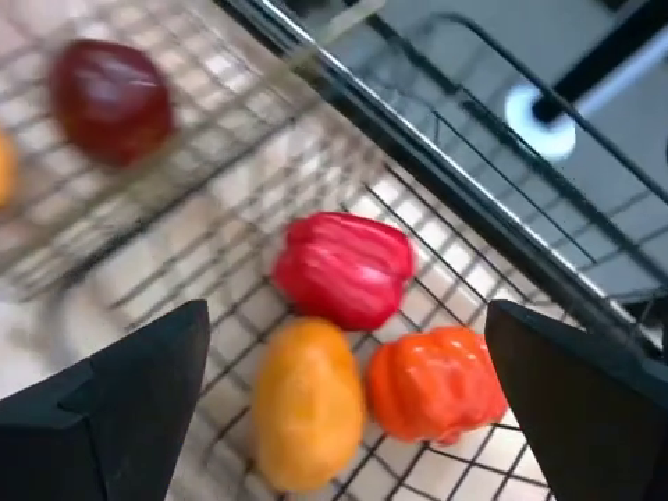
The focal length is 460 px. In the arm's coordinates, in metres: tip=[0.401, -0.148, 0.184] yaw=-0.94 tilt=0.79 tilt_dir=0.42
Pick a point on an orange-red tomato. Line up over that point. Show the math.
Orange-red tomato: pixel (434, 388)
Going straight down, the gripper lands at: (284, 387)
Offset right in the picture ≈ 0.077 m
Offset up in the picture ≈ 0.000 m
Picture right, in the arm's axes = (cos(yaw), sin(yaw)) = (cos(-0.94), sin(-0.94)) = (0.590, -0.808)
Picture up, in the arm's axes = (-sin(yaw), cos(yaw)) = (0.808, 0.590)
Move = offset right × picture right + offset up × picture up = 0.077 × (0.590, -0.808) + 0.000 × (0.808, 0.590) = (0.045, -0.062) m
Goal = tip + move = (0.401, -0.148) + (0.045, -0.062) = (0.446, -0.210) m
Length of the move = √(0.045² + (-0.062)²) = 0.077 m
Lined up before moving (within 0.02 m)? 0.077 ≥ 0.02, so no
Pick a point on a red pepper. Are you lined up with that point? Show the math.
Red pepper: pixel (344, 265)
Going straight down, the gripper lands at: (284, 387)
Offset right in the picture ≈ 0.032 m
Offset up in the picture ≈ 0.067 m
Picture right, in the arm's axes = (cos(yaw), sin(yaw)) = (cos(-0.94), sin(-0.94)) = (0.590, -0.808)
Picture up, in the arm's axes = (-sin(yaw), cos(yaw)) = (0.808, 0.590)
Move = offset right × picture right + offset up × picture up = 0.032 × (0.590, -0.808) + 0.067 × (0.808, 0.590) = (0.073, 0.014) m
Goal = tip + move = (0.401, -0.148) + (0.073, 0.014) = (0.474, -0.134) m
Length of the move = √(0.073² + 0.014²) = 0.074 m
Lined up (within 0.02 m)? 0.074 ≥ 0.02, so no
